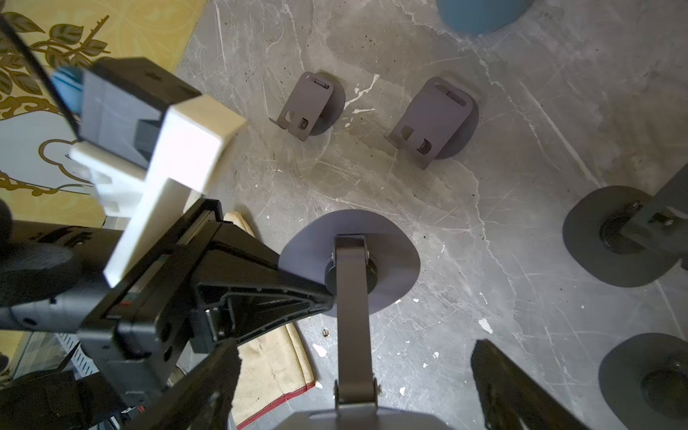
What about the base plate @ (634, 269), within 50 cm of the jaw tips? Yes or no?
Yes
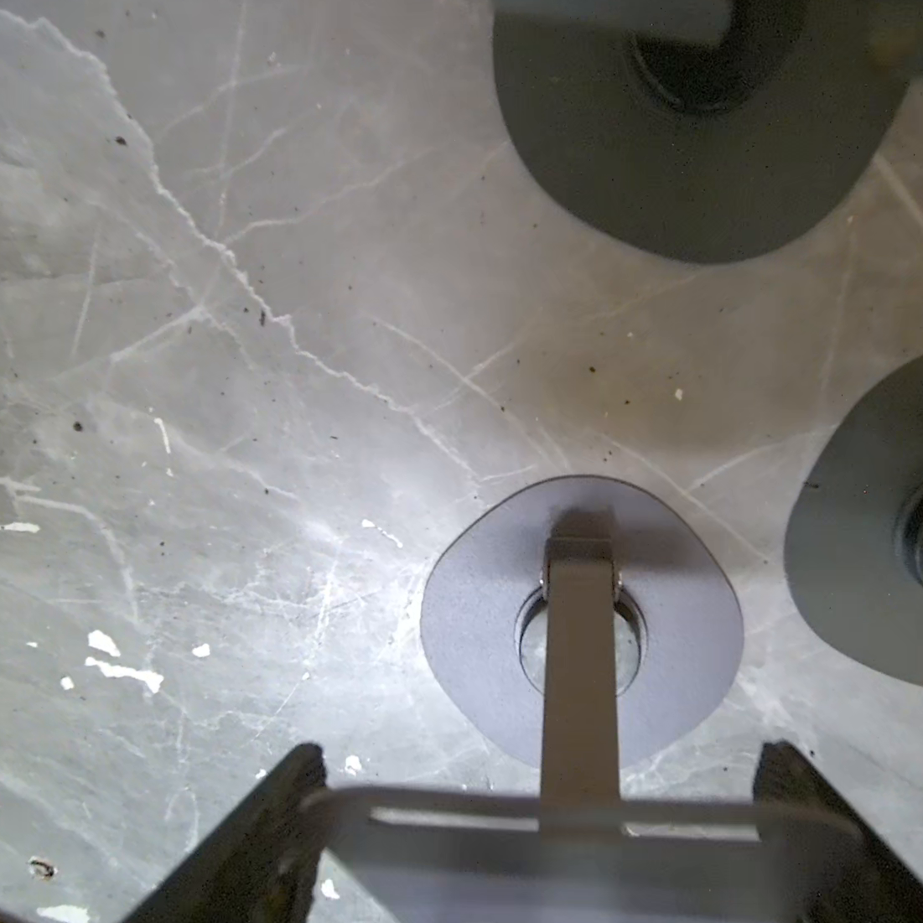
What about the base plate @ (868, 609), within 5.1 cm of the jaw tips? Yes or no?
No
